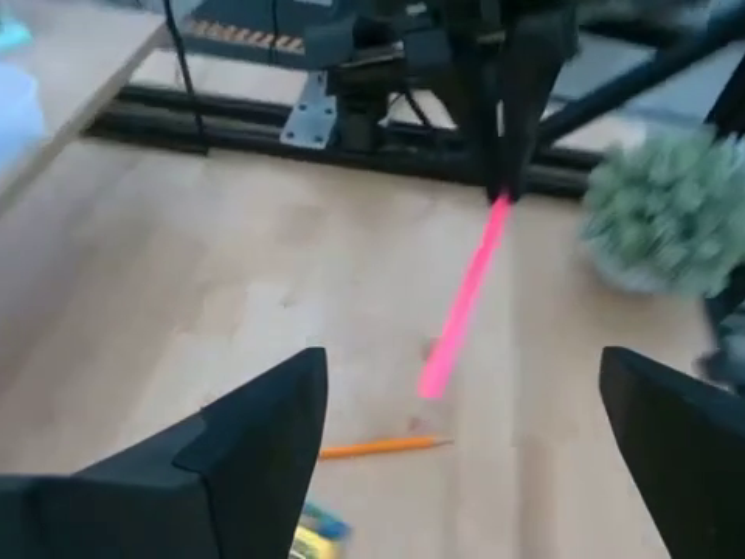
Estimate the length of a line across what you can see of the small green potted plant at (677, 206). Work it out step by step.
True span ~ 12.9 cm
Endpoints: (677, 137), (677, 292)
Span in pixels = 292 - 137 = 155 px
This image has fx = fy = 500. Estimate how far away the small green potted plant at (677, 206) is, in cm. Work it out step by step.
Distance = focal length * true span / span in pixels = 500 * 12.9 / 155 = 41.6 cm
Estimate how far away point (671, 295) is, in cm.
48.8
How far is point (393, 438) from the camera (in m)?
0.369
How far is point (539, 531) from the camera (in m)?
0.339
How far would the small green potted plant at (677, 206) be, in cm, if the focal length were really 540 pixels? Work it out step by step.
Distance = focal length * true span / span in pixels = 540 * 12.9 / 155 = 44.9 cm
